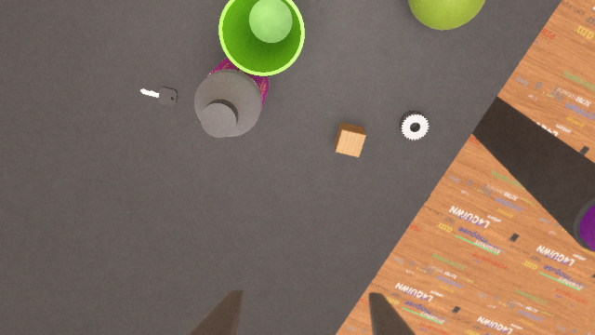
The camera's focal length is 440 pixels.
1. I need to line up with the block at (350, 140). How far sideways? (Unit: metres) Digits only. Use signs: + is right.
+0.037
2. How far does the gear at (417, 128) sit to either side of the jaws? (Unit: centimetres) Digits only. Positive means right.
+11.5
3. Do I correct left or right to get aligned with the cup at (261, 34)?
left
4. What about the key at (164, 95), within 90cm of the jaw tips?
Yes
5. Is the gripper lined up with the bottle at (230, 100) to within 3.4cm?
No
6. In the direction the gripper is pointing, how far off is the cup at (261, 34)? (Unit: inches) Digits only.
14.5
